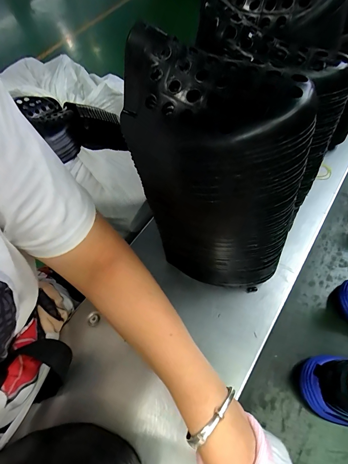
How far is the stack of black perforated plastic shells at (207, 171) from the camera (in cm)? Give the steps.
Endpoints: (217, 56), (217, 286)
Actual size: about 25.2 cm
Size in the image = 286 - 56 = 230 px
Focal length: about 270 px
Distance from the camera = focal length * actual size / size in the image = 270 * 25.2 / 230 = 29.6 cm
